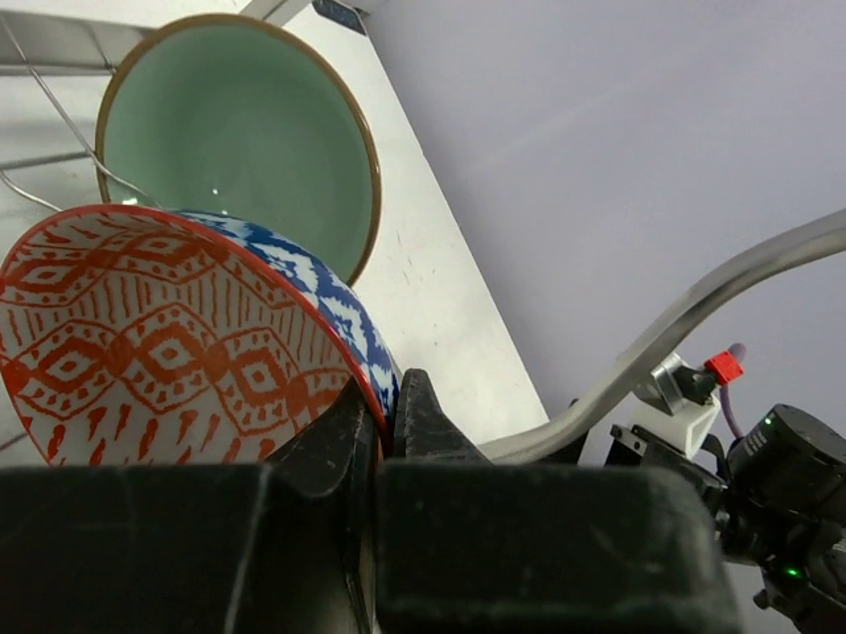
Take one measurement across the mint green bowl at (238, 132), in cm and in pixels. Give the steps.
Physical span ≈ 10.8 cm
Edge pixels: (115, 71), (380, 184)
Span in the image = √((380 − 115)² + (184 − 71)²) = 288 px
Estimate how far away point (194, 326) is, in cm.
15.9
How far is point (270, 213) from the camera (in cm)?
23.4
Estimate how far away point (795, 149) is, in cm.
53.5
